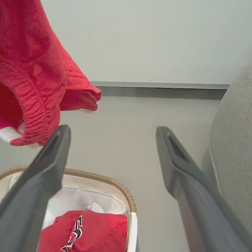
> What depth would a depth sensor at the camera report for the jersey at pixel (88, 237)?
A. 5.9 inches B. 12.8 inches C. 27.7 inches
B. 12.8 inches
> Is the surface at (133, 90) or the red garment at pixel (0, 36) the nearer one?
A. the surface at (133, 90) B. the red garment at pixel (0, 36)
B. the red garment at pixel (0, 36)
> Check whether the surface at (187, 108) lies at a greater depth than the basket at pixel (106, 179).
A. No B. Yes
B. Yes
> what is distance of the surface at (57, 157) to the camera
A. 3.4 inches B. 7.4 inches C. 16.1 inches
A. 3.4 inches
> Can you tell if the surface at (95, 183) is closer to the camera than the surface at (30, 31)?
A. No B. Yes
A. No
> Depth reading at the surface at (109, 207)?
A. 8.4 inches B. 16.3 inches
B. 16.3 inches
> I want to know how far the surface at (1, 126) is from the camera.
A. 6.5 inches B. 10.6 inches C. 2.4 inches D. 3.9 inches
A. 6.5 inches
